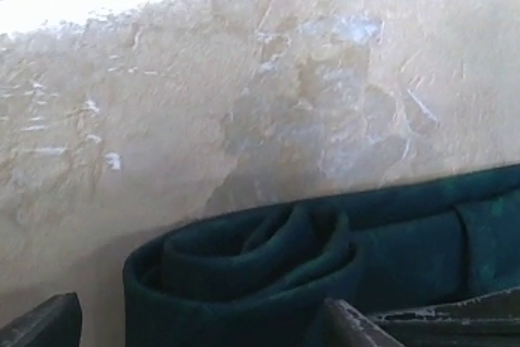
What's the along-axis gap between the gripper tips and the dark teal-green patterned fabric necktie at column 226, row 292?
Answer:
Around 0.3in to go.
